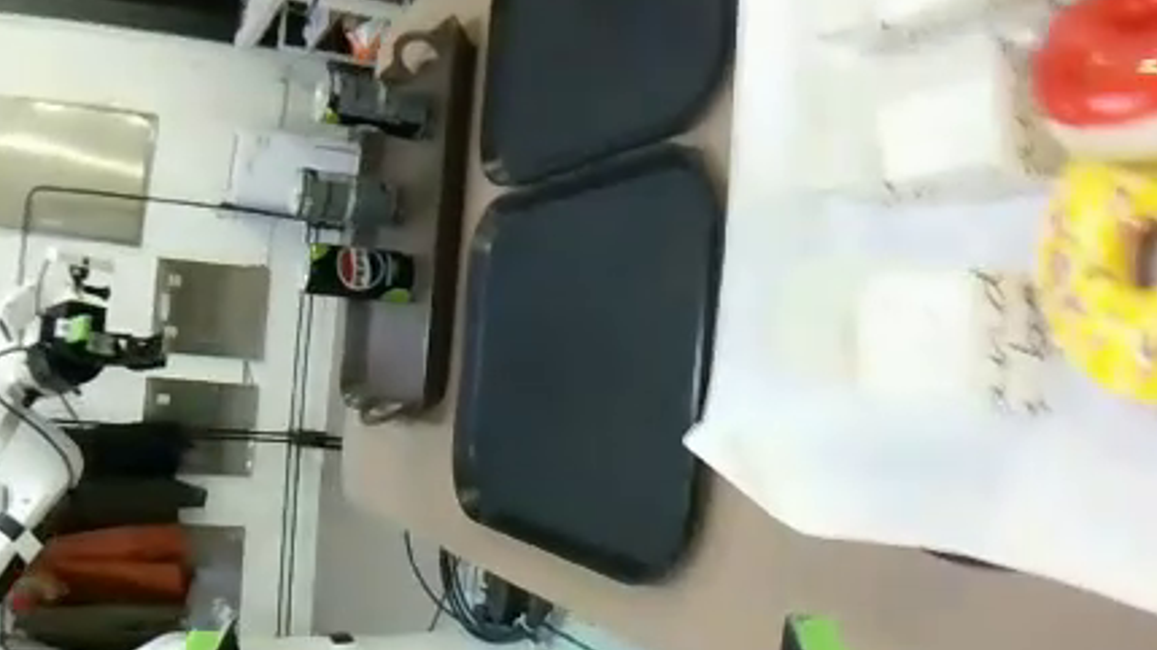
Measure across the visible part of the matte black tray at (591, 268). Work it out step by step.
Physical span ~ 26.2 cm
Edges: (566, 556), (602, 167)
Span in pixels = sqrt((602 - 566)**2 + (556 - 167)**2) = 391 px
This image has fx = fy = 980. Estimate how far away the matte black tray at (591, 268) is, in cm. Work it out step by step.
Depth = focal length * physical span / span in pixels = 980 * 26.2 / 391 = 65.7 cm
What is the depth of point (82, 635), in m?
3.976
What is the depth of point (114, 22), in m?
4.035
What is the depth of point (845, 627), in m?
0.419
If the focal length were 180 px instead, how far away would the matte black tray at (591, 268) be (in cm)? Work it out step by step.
Depth = focal length * physical span / span in pixels = 180 * 26.2 / 391 = 12.1 cm
